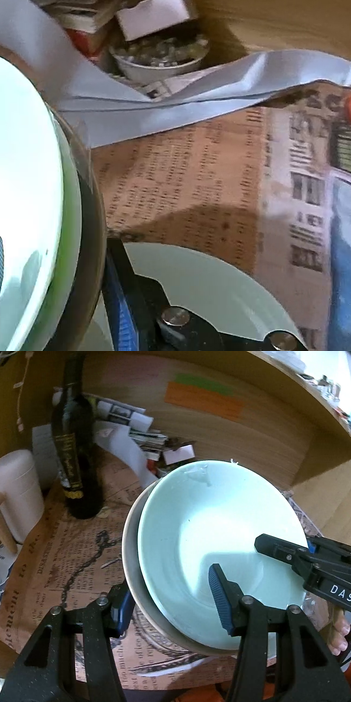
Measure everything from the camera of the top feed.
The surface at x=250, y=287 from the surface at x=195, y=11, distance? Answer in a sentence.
The straight-line distance between the surface at x=250, y=287 and the surface at x=195, y=11 is 290mm.
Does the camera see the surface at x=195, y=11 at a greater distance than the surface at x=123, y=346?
Yes.
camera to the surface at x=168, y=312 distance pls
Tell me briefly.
From the lens, the surface at x=168, y=312 is about 86mm away.
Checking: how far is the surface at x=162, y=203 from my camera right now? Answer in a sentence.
As far as I can tell, the surface at x=162, y=203 is 285mm from the camera.
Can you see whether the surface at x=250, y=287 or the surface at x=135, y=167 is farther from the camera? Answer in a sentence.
Of the surface at x=250, y=287 and the surface at x=135, y=167, the one with the larger depth is the surface at x=135, y=167.
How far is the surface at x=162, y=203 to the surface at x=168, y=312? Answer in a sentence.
The 3D distance between the surface at x=162, y=203 and the surface at x=168, y=312 comes to 200mm.
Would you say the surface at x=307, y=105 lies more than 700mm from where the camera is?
No.
